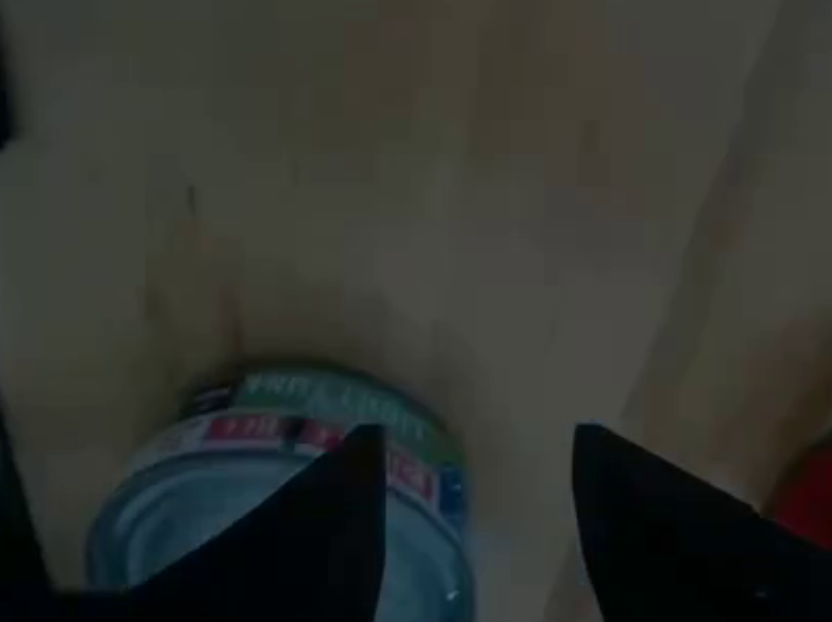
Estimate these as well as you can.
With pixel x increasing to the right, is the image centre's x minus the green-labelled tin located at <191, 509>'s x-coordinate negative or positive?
Positive
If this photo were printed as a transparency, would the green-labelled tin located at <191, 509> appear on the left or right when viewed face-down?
Right
